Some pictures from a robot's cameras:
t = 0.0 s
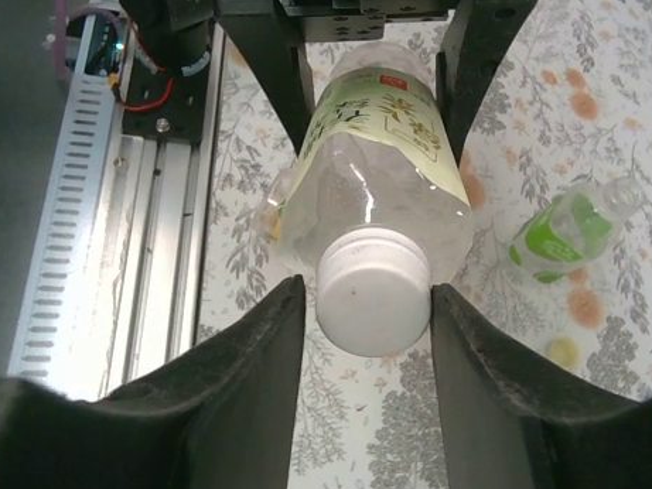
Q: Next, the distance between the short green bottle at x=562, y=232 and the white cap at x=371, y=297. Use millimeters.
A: Estimated: 371 millimeters.
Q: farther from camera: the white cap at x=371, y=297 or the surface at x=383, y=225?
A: The surface at x=383, y=225, by depth.
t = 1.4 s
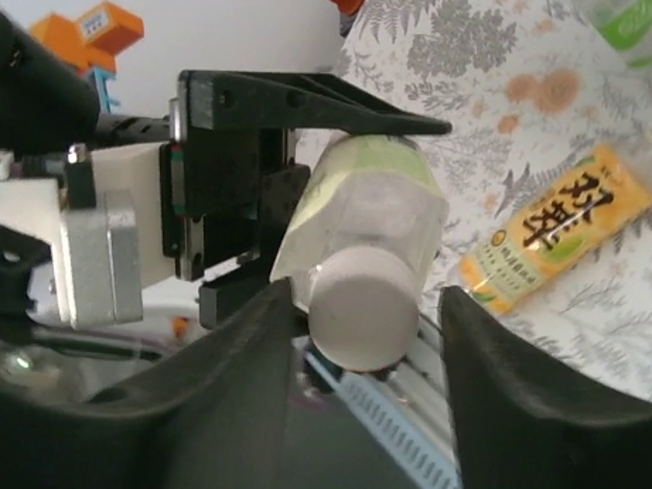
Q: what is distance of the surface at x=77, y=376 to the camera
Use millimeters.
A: 1203 millimeters.
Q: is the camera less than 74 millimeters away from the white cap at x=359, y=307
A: no
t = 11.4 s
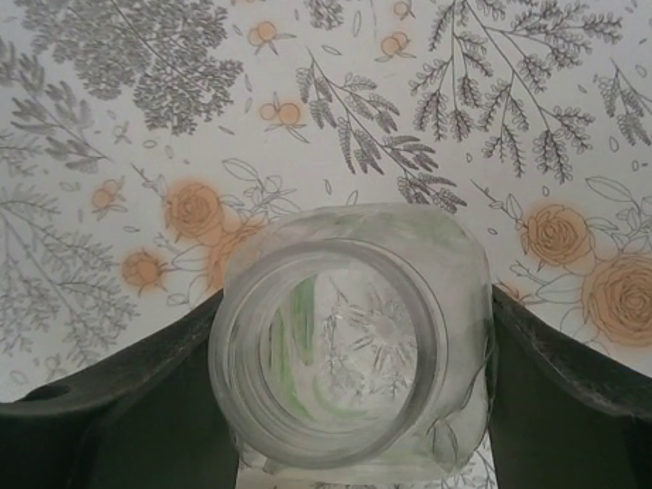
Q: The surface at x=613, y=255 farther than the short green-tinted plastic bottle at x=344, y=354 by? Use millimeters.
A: It's 96 millimeters farther away.
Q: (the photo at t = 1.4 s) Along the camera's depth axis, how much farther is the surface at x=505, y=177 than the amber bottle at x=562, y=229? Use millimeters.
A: Looks like 117 millimeters.
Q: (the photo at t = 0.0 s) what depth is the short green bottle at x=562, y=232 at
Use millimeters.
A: It's roughly 460 millimeters from the lens.
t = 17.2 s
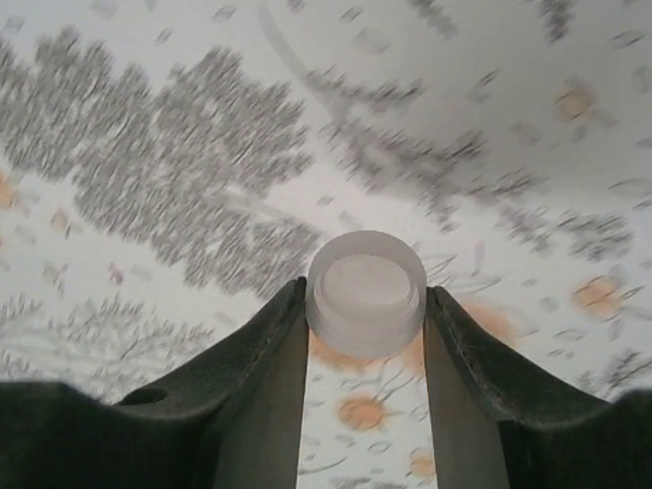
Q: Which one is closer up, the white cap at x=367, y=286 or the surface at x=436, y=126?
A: That's the white cap at x=367, y=286.
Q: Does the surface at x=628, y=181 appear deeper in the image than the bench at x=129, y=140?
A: no
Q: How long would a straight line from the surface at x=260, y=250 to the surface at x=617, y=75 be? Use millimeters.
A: 127 millimeters or so.
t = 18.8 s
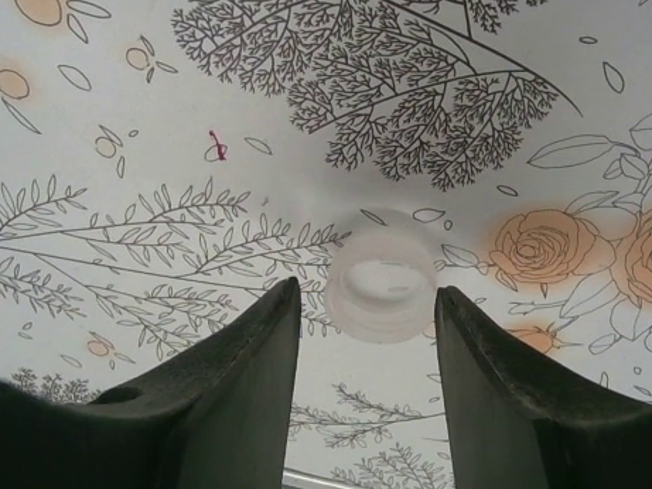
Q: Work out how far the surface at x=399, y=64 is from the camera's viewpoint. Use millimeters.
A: Close to 128 millimeters.
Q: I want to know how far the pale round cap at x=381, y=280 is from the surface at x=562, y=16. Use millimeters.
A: That's roughly 88 millimeters.
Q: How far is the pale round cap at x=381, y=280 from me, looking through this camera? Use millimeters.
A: 168 millimeters.
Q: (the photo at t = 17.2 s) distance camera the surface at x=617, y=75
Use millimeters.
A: The depth is 142 millimeters.
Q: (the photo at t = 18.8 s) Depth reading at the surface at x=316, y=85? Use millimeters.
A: 135 millimeters or so.
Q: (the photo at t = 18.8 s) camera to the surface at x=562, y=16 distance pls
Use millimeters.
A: The camera is 116 millimeters from the surface at x=562, y=16.
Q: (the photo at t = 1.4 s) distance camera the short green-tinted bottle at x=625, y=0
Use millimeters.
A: The depth is 363 millimeters.
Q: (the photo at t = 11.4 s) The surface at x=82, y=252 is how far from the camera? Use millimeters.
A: Close to 296 millimeters.
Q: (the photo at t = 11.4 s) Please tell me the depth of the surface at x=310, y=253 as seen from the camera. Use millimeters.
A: Its depth is about 125 millimeters.
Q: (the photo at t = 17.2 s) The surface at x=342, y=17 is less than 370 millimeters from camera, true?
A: yes
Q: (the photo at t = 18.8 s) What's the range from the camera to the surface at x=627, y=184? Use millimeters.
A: The surface at x=627, y=184 sits about 137 millimeters away.
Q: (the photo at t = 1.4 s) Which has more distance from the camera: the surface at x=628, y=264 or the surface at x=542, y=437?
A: The farther one is the surface at x=628, y=264.
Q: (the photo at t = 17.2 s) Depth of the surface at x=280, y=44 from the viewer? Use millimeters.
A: Around 161 millimeters.
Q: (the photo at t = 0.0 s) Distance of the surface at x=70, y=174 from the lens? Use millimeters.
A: Maybe 497 millimeters.
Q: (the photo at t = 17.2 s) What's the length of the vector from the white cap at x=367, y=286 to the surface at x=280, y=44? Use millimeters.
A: approx 76 millimeters
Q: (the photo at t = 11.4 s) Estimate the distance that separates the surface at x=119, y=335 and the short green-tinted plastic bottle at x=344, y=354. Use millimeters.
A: Approximately 182 millimeters.
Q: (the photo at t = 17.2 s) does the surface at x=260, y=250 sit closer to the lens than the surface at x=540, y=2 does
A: no
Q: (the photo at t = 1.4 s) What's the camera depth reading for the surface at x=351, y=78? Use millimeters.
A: The depth is 753 millimeters.
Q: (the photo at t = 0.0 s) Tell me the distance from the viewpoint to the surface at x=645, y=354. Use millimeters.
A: Depth: 550 millimeters.
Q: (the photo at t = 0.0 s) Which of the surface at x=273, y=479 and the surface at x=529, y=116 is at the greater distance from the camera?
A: That's the surface at x=529, y=116.
